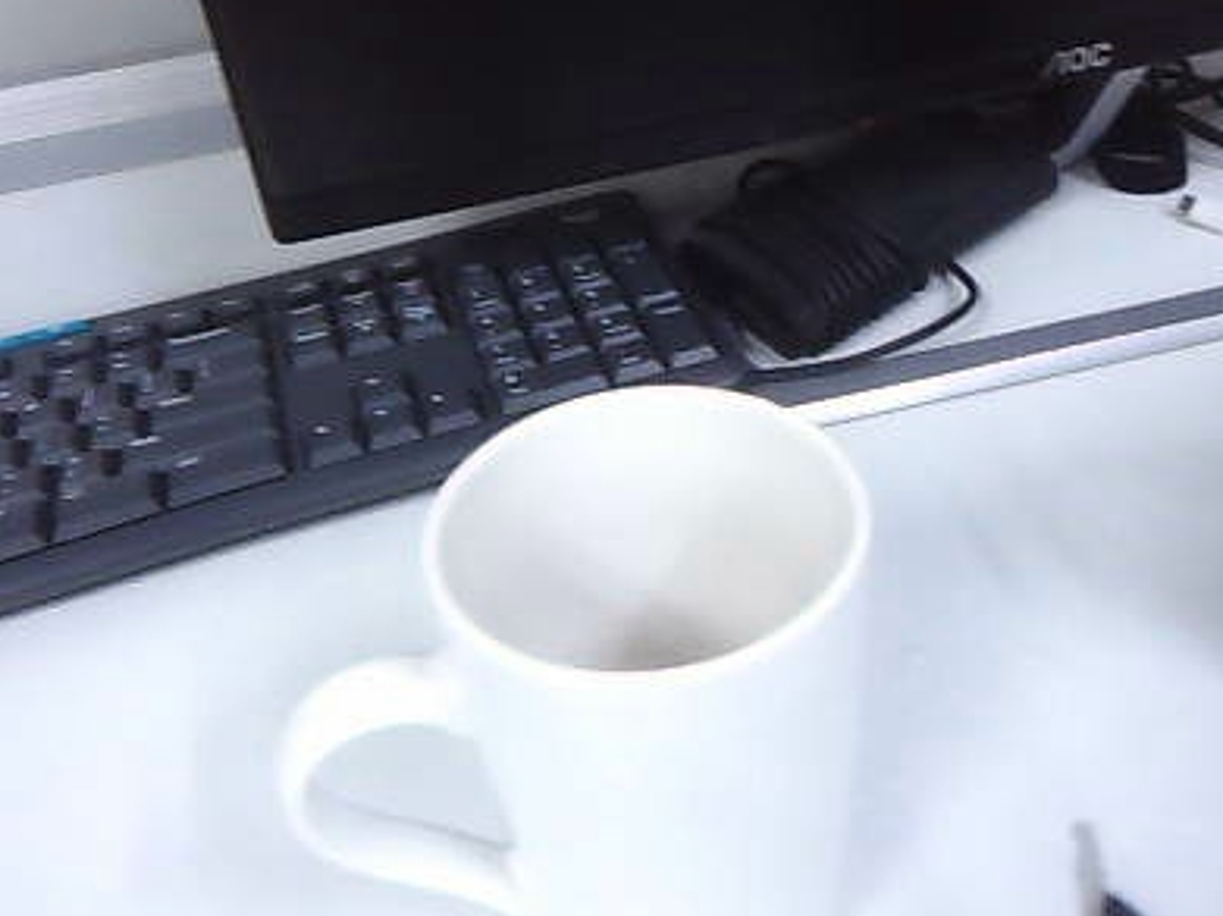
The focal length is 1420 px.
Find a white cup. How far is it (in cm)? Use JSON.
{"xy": [644, 559], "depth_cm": 31.5}
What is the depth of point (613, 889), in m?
0.280
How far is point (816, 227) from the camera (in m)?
0.524
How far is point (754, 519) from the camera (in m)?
0.303
